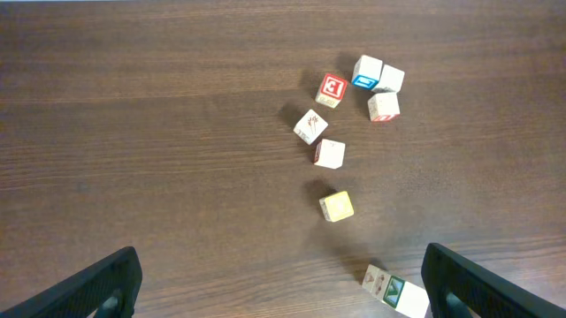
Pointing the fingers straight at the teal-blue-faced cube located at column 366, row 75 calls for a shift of 11 cm to the right and 0 cm up.
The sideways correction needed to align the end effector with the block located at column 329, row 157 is 6 cm to the right.
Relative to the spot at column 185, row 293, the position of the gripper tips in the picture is higher.
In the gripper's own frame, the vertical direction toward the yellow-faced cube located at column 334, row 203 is down.
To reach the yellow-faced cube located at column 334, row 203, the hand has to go right.
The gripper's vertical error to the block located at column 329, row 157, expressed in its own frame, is 9 cm down.
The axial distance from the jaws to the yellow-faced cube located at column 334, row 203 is 22 cm.
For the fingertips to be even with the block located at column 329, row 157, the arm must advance 26 cm.
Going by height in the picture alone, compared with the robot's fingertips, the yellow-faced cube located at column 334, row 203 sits higher.
